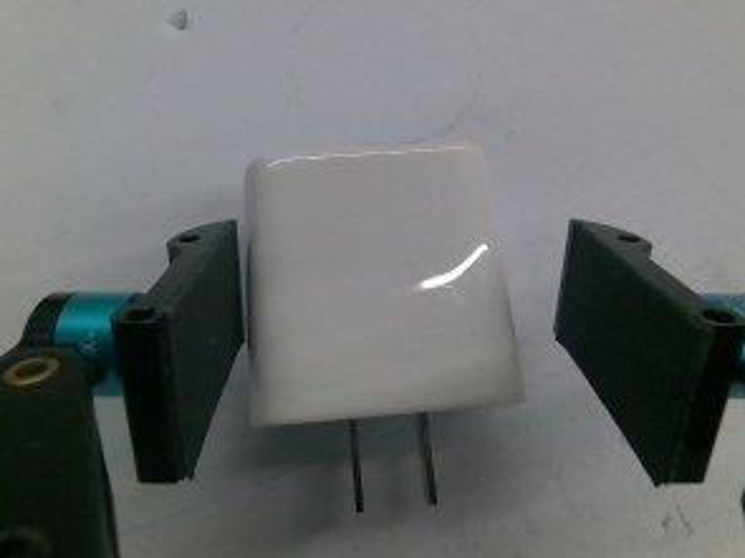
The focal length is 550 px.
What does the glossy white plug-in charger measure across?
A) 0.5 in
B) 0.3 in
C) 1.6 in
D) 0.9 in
C
